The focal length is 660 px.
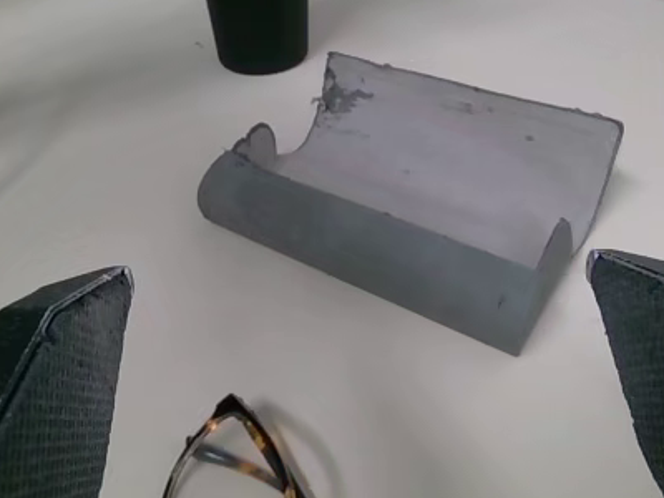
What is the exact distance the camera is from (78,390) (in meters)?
0.076

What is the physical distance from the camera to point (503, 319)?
238 mm

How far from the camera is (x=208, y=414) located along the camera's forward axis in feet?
0.734

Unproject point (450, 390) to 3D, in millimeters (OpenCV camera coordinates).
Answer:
(40, 48, 225)

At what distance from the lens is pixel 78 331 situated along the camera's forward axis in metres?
0.077

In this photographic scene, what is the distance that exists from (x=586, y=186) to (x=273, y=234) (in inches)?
5.68

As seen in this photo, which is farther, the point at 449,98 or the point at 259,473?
the point at 449,98

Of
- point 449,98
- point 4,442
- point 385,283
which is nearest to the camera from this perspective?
point 4,442

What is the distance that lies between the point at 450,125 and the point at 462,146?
1.2 cm

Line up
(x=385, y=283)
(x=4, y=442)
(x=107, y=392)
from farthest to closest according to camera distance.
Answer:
(x=385, y=283) → (x=107, y=392) → (x=4, y=442)

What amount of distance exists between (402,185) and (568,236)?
81mm

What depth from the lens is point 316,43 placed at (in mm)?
449

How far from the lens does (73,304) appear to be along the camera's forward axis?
3.05 inches

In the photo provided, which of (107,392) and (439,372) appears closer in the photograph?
(107,392)

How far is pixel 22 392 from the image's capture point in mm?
63

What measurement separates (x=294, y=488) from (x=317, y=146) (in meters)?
0.193

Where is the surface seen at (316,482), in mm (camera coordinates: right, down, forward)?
(-5, 72, 204)

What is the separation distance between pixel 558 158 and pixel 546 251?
0.254ft

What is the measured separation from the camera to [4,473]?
59mm

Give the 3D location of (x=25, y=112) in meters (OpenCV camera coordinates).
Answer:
(-0.188, -0.084, 0.391)

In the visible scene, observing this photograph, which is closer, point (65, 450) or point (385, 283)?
point (65, 450)

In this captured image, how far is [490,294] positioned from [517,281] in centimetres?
1.0

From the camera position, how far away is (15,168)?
0.345 m
